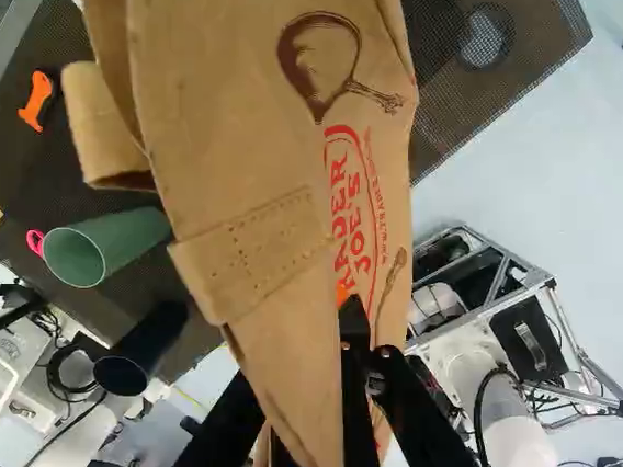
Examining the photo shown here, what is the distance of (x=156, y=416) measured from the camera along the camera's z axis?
164.8 cm

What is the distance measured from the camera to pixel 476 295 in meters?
0.780

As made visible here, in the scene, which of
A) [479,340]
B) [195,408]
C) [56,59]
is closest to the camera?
[56,59]

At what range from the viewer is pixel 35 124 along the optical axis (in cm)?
46.4

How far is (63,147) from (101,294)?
0.301 m

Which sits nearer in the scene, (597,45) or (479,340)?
(479,340)

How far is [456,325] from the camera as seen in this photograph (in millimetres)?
640

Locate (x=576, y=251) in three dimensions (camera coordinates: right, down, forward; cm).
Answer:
(119.8, 8.1, 110.3)

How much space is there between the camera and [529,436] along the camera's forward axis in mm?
434

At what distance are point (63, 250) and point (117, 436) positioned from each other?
207.5 cm

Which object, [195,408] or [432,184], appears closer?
[432,184]

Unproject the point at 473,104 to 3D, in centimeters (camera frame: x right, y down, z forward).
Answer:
(26.1, -20.8, 41.3)

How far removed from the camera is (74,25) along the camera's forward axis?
420 millimetres

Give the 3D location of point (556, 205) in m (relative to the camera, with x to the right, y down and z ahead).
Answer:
(1.042, -0.120, 1.051)

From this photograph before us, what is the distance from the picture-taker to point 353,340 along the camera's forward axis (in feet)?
0.437

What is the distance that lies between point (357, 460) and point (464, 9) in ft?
1.793

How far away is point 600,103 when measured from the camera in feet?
3.016

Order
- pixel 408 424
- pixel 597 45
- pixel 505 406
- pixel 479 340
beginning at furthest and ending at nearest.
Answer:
1. pixel 597 45
2. pixel 479 340
3. pixel 505 406
4. pixel 408 424

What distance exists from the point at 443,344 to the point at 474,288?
26.3 centimetres

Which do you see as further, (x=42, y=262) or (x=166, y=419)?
(x=166, y=419)

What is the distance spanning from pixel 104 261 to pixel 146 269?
20.1 centimetres

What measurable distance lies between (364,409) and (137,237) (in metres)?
0.449

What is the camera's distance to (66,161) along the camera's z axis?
0.488m
